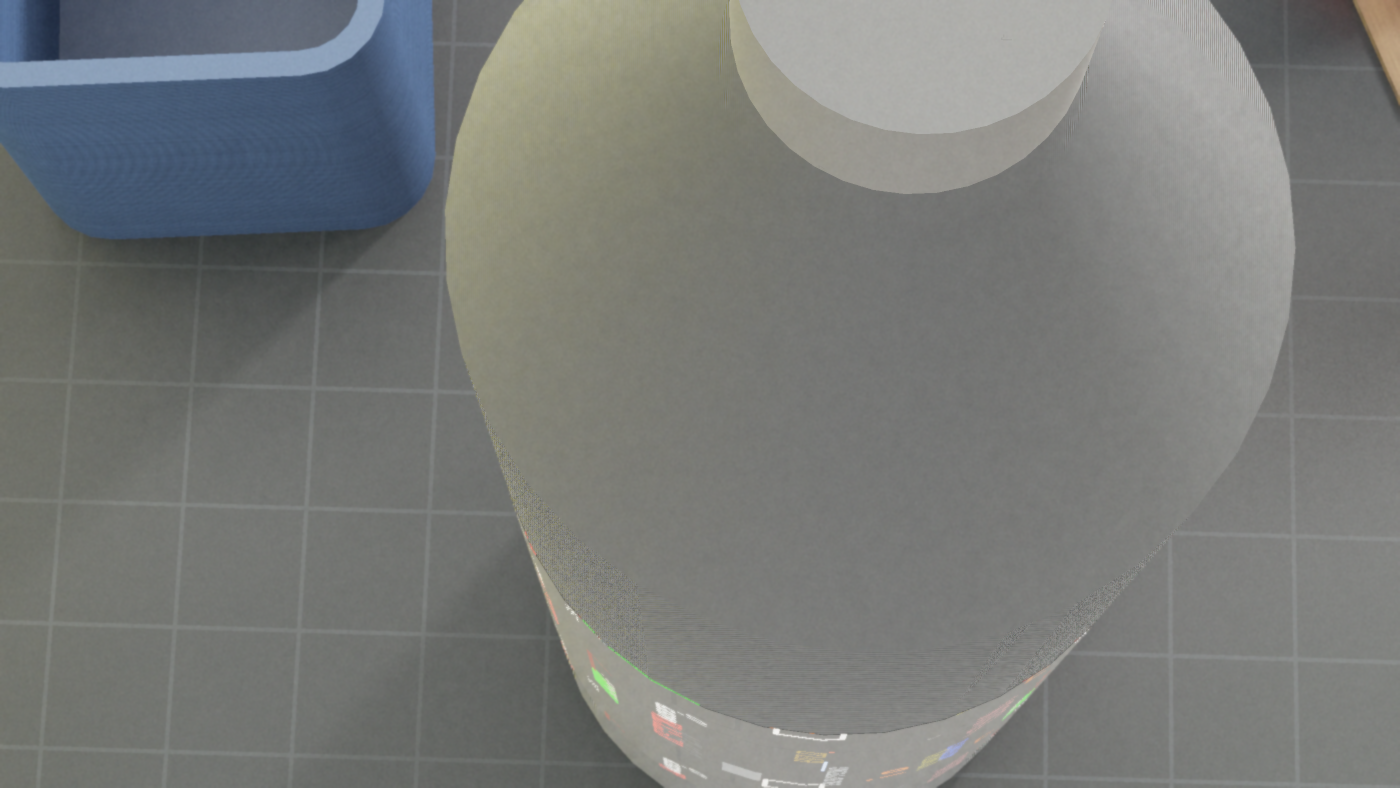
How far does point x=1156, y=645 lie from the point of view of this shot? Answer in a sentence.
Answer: The distance from the camera to point x=1156, y=645 is 52.8 cm.
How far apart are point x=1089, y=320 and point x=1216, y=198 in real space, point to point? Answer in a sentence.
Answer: Measured in 3D, the distance from point x=1089, y=320 to point x=1216, y=198 is 2.4 cm.
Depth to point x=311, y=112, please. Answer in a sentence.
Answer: The distance between the lens and point x=311, y=112 is 47.8 cm.
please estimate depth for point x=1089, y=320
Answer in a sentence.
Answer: In camera coordinates, point x=1089, y=320 has a depth of 26.6 cm.
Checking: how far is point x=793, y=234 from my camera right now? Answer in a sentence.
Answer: From the viewpoint of this photo, point x=793, y=234 is 25.2 cm away.
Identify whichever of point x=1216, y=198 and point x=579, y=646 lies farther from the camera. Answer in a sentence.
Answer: Of point x=1216, y=198 and point x=579, y=646, the one with the larger depth is point x=579, y=646.
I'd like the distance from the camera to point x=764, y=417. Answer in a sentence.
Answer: From the viewpoint of this photo, point x=764, y=417 is 27.0 cm away.
